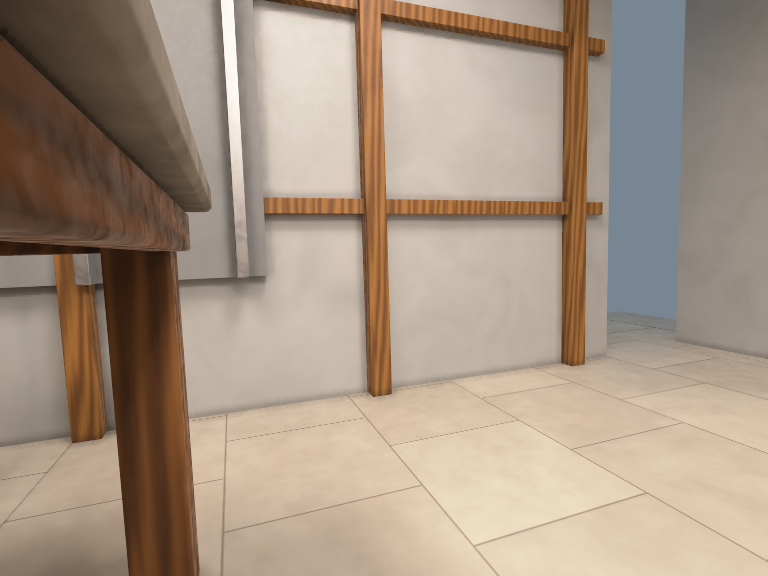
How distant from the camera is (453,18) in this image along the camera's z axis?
202.0 cm

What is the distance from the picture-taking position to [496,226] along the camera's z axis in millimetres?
2245

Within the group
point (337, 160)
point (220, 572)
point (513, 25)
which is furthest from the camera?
point (513, 25)

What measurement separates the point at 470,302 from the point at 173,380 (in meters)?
1.683

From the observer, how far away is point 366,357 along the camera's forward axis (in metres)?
2.041

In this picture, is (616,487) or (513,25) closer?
(616,487)

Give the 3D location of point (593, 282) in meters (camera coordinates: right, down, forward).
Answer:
(1.257, -0.033, 2.505)

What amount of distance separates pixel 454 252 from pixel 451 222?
155 mm

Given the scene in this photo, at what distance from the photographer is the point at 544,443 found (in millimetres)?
1465

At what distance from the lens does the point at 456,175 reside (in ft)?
7.025

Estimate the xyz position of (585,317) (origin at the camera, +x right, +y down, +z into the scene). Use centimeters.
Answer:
(120.8, 17.7, 250.3)

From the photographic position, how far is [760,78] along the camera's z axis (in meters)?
2.381

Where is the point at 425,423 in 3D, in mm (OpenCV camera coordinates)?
(166, 540, 1666)

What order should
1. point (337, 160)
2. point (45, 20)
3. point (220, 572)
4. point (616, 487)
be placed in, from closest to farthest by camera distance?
point (45, 20)
point (220, 572)
point (616, 487)
point (337, 160)

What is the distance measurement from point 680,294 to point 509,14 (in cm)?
214.1

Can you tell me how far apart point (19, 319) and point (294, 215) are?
1104 mm

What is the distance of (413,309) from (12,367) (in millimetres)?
1646

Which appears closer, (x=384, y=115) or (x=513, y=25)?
(x=384, y=115)

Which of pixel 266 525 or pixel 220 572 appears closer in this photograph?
pixel 220 572

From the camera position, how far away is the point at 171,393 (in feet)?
2.536

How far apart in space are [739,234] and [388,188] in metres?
2.191

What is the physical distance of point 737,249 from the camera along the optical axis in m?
2.538

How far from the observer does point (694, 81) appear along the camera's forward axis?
271.3cm
